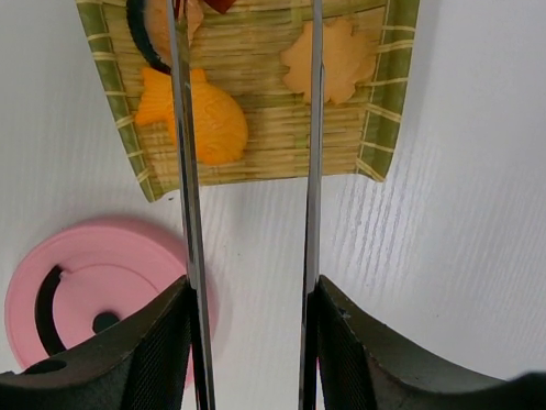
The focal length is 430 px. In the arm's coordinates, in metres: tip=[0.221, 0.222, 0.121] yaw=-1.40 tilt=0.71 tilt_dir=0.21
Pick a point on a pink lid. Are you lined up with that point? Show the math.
Pink lid: at (92, 290)
Spot straight below the gripper: (259, 226)
Gap right in the image ≈ -0.097 m
Gap up in the image ≈ -0.037 m
Image right, in the arm's axes = (cos(yaw), sin(yaw)) = (cos(-1.40), sin(-1.40)) = (0.170, -0.985)
Image up, in the arm's axes = (-sin(yaw), cos(yaw)) = (0.985, 0.170)
Move = gap right × image right + gap up × image up = -0.097 × (0.170, -0.985) + (-0.037) × (0.985, 0.170) = (-0.053, 0.089) m
Target = tip + move = (0.221, 0.222) + (-0.053, 0.089) = (0.168, 0.311) m
Length of the move = √((-0.053)² + 0.089²) = 0.104 m
Lined up (within 0.02 m)? 0.104 ≥ 0.02, so no
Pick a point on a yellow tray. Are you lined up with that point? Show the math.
Yellow tray: at (394, 76)
Spot straight below the gripper: (259, 226)
Gap right in the image ≈ 0.065 m
Gap up in the image ≈ 0.081 m
Image right, in the arm's axes = (cos(yaw), sin(yaw)) = (cos(-1.40), sin(-1.40)) = (0.170, -0.985)
Image up, in the arm's axes = (-sin(yaw), cos(yaw)) = (0.985, 0.170)
Move = gap right × image right + gap up × image up = 0.065 × (0.170, -0.985) + 0.081 × (0.985, 0.170) = (0.091, -0.050) m
Target = tip + move = (0.221, 0.222) + (0.091, -0.050) = (0.312, 0.172) m
Length of the move = √(0.091² + (-0.050)²) = 0.104 m
Lined up (within 0.02 m)? 0.104 ≥ 0.02, so no
